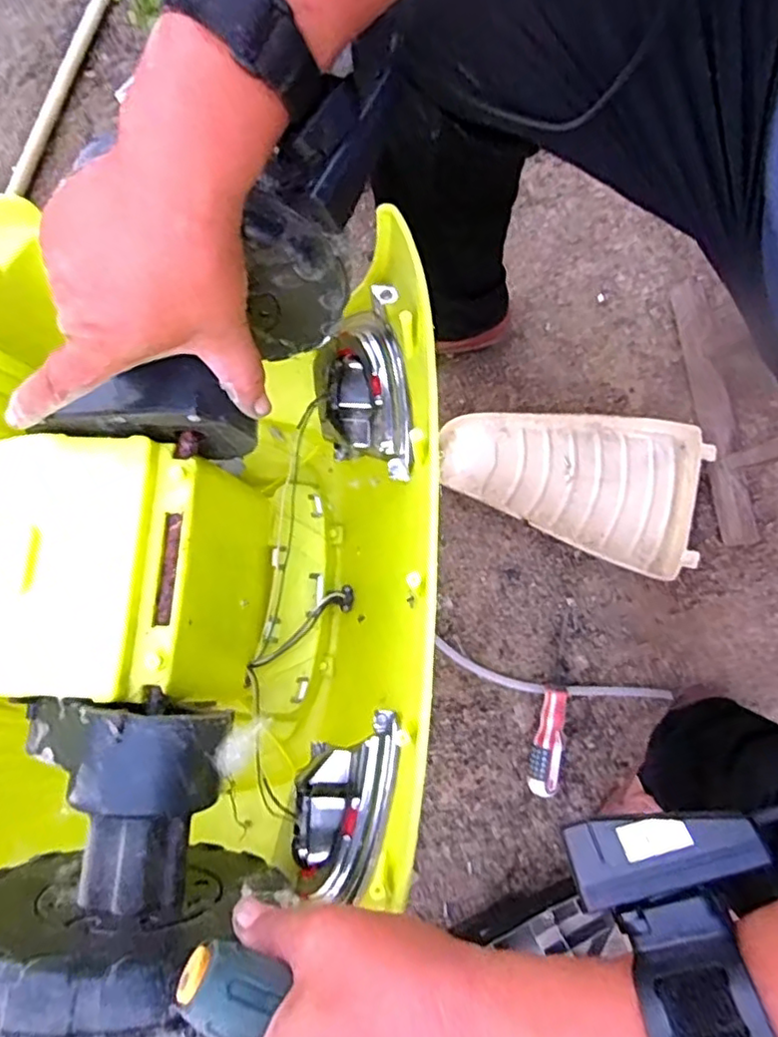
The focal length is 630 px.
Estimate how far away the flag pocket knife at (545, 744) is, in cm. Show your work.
Opposite edges: (554, 689), (541, 798)
Real size parallel to the image plane ≈ 12.1 cm
Size in pixels = √((554 − 541)² + (798 − 689)²) = 110 px
Distance = focal length × real size ÷ size in pixels = 630 × 12.1 ÷ 110 = 69.3 cm
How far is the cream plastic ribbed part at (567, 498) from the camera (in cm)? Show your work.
Opposite edges: (440, 464), (695, 505)
Real size parallel to the image plane ≈ 30.4 cm
Size in pixels = √((695 − 440)² + (505 − 464)²) = 258 px
Distance = focal length × real size ÷ size in pixels = 630 × 30.4 ÷ 258 = 74.2 cm
